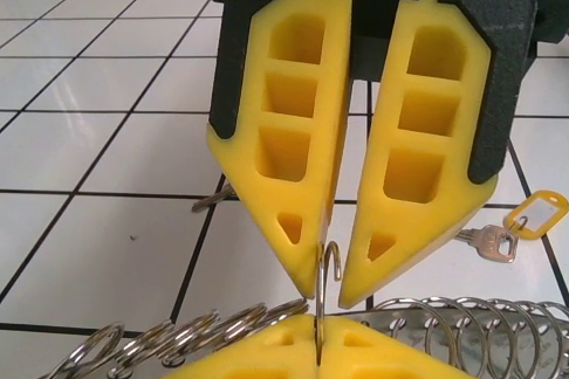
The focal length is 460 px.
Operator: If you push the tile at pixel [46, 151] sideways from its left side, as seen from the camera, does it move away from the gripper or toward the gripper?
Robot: toward the gripper
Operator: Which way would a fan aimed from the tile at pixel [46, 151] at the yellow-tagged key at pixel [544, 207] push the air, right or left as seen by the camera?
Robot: right
